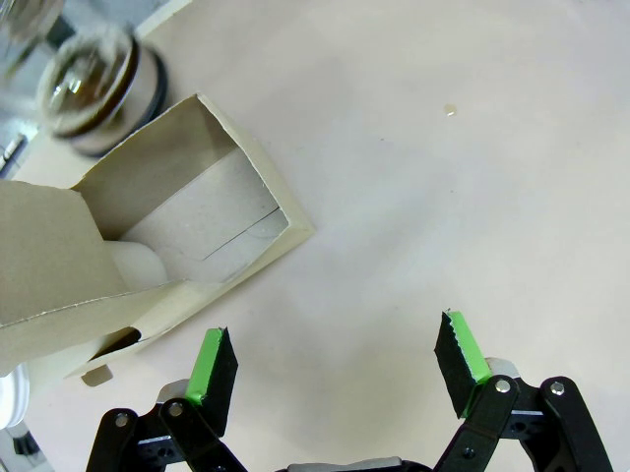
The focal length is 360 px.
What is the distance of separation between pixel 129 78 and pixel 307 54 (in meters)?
0.131

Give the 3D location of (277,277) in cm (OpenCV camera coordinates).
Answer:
(-2.5, 2.5, 24.0)

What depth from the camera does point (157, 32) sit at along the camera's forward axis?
26.8 centimetres

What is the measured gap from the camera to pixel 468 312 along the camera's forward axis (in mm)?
221

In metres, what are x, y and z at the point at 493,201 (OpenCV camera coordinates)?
(0.122, -0.027, 0.223)

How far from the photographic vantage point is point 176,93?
26.0cm

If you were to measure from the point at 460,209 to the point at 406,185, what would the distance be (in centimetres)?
4.0

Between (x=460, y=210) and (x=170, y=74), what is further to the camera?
(x=170, y=74)

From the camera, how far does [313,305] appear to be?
23.6 centimetres

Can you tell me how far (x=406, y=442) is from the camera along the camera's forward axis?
22.1 cm

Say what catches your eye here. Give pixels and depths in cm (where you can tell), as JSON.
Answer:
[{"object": "brown cardboard carrier", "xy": [187, 232], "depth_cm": 25.1}, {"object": "clear jug", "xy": [96, 84]}]

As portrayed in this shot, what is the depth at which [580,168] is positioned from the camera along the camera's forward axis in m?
0.214

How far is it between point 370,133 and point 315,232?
78mm

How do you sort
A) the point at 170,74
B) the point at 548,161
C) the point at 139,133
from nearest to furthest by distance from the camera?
1. the point at 139,133
2. the point at 548,161
3. the point at 170,74

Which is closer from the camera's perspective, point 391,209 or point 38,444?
point 391,209

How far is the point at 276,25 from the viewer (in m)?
0.251

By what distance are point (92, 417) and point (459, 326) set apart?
321mm

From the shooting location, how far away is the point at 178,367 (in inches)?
9.70
